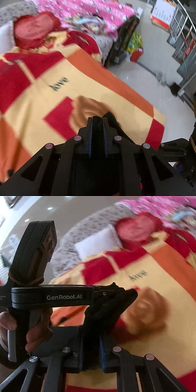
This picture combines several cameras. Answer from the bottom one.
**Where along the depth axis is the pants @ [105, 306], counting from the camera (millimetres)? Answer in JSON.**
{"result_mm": 124}

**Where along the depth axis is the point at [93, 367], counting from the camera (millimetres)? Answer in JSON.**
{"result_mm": 161}

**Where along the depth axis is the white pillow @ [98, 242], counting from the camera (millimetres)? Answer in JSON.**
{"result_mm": 838}

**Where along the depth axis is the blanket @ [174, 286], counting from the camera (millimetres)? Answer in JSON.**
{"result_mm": 196}

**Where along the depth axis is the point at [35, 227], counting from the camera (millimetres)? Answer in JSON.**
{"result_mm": 88}

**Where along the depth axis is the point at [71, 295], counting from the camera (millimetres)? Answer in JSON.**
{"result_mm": 91}

